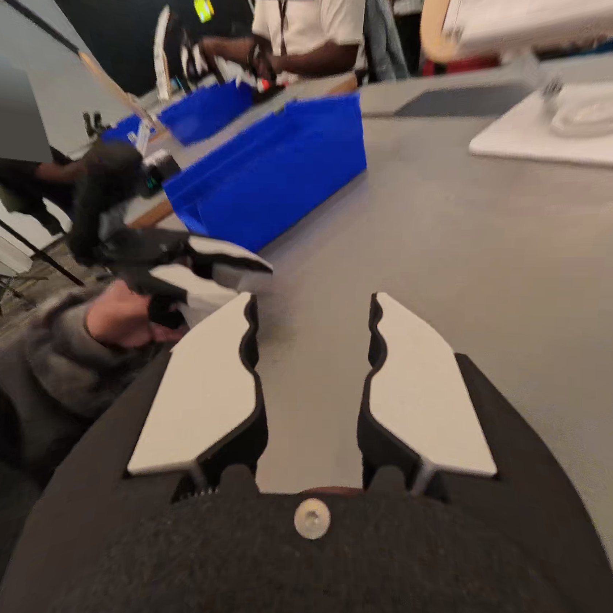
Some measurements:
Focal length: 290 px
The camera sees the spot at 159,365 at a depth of 8.7 centimeters.
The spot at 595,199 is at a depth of 26.2 centimeters.
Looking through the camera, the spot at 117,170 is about 23.5 centimeters away.
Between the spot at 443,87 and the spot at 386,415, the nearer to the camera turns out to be the spot at 386,415.
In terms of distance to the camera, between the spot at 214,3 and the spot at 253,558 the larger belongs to the spot at 214,3.
